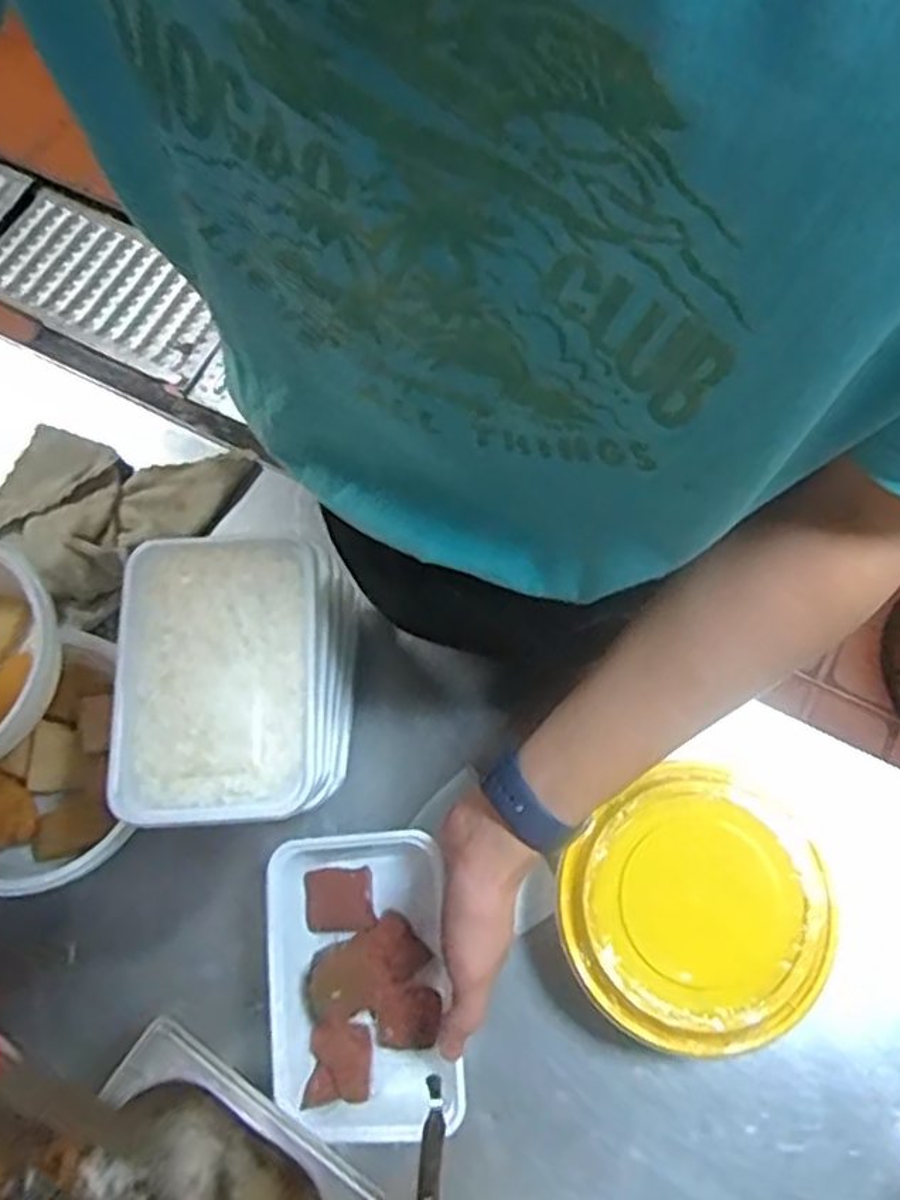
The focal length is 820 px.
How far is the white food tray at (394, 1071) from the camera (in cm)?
49.1
